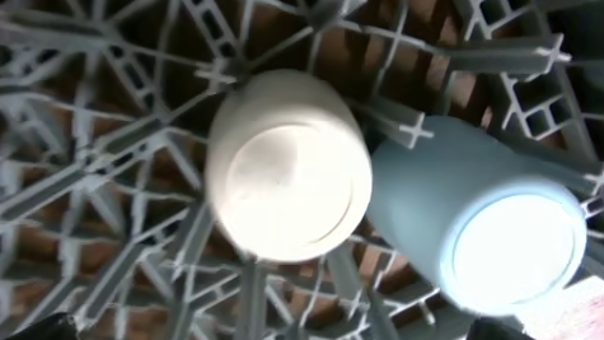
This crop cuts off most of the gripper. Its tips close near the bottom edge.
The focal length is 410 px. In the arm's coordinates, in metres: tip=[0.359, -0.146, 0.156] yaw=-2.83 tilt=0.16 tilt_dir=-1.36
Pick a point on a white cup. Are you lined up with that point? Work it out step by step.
White cup: pixel (288, 167)
Spot straight below the gripper: (271, 238)
Gap right in the image ≈ 0.006 m
Gap up in the image ≈ 0.028 m
Image right, in the arm's axes = (cos(yaw), sin(yaw)) = (cos(-2.83), sin(-2.83)) = (-0.952, -0.307)
Image up, in the arm's axes = (-sin(yaw), cos(yaw)) = (0.307, -0.952)
Move = gap right * image right + gap up * image up = 0.006 * (-0.952, -0.307) + 0.028 * (0.307, -0.952) = (0.003, -0.028) m
New position = tip + move = (0.359, -0.146) + (0.003, -0.028) = (0.362, -0.174) m
Distance to move = sqrt(0.003^2 + (-0.028)^2) = 0.028 m
Lined up (within 0.02 m)? 0.028 >= 0.02, so no
